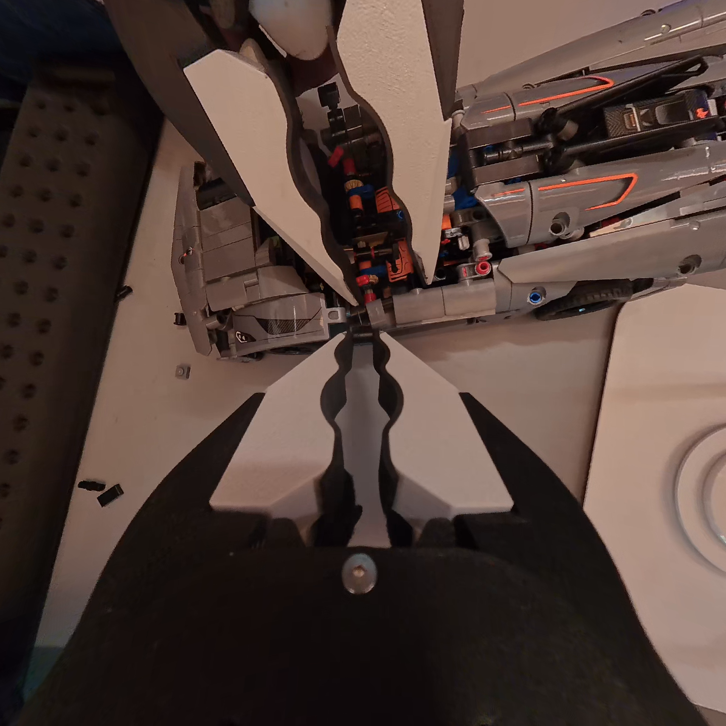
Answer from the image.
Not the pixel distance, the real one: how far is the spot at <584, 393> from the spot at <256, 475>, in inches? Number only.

7.7

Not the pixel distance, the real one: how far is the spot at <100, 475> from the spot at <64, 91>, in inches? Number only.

10.5

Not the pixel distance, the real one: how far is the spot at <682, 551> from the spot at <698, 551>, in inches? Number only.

0.3

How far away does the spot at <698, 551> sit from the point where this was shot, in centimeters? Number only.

16.4

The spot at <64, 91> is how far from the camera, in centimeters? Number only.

21.0

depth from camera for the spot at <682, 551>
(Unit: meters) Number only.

0.169

